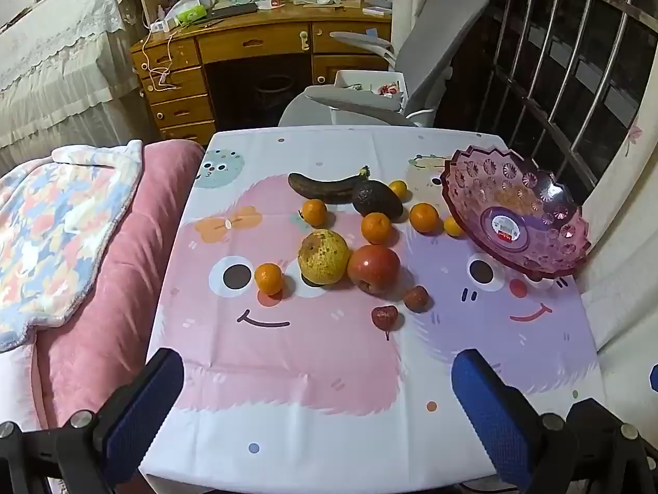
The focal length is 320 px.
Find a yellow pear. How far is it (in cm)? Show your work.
Pixel: (323, 256)
Opposite edges: (316, 286), (330, 229)
Size in pixels = sqrt((330 - 316)^2 + (286 - 229)^2) = 59 px
Physical size ≈ 7.5 cm
Distance from the camera = focal length * physical size / size in pixels = 320 * 7.5 / 59 = 40.7 cm
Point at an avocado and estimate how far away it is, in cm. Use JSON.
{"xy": [375, 199], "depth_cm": 46.4}
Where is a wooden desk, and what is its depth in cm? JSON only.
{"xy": [233, 48], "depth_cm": 113.6}
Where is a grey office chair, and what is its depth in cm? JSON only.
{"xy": [430, 47], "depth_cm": 68.6}
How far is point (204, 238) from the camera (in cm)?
49.3
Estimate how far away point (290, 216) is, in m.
0.510
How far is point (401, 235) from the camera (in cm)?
47.9
